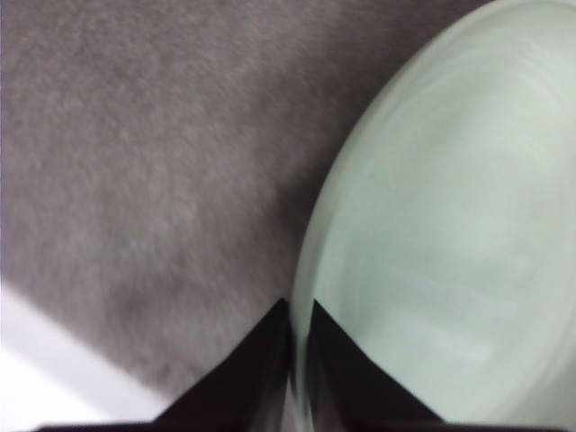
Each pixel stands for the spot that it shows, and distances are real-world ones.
Q1. How distant is the spot at pixel x=200, y=210 from the spot at pixel x=372, y=16? Tell me briefly.
A1. Around 101 millimetres, point to point.

Q2. What is the true 3D distance from the spot at pixel x=25, y=400 to the spot at pixel x=170, y=358? Tell me briefly.
A2. Close to 56 millimetres.

Q3. Compute the depth of the spot at pixel x=196, y=115 in camera coordinates. Tell me briefly.
A3. Roughly 153 millimetres.

